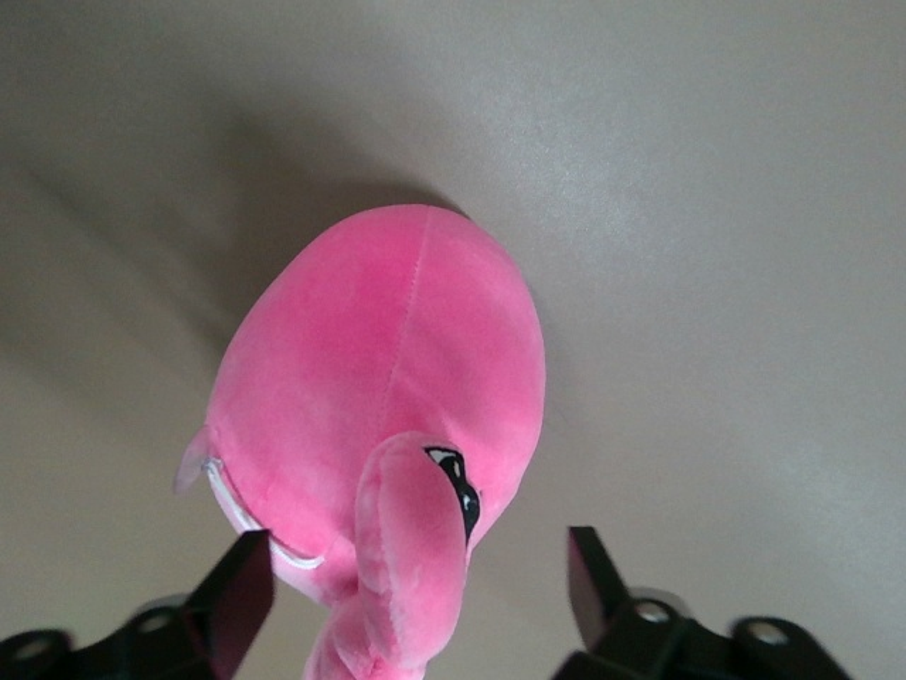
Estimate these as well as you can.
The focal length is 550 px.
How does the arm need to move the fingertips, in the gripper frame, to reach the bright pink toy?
17 millimetres left, 29 millimetres up, 16 millimetres forward

